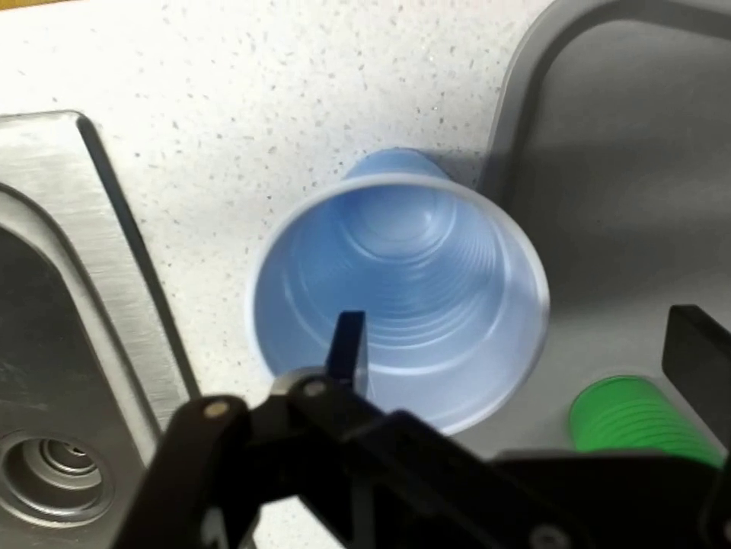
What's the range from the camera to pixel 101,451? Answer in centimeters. Close to 44.3 cm.
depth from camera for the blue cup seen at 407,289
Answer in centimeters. Maybe 25.9 cm.
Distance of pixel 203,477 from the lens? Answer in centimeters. Close to 9.0 cm.
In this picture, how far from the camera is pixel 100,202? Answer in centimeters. It's roughly 27.6 cm from the lens.
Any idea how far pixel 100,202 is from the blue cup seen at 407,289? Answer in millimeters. 152 mm
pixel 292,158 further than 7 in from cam yep
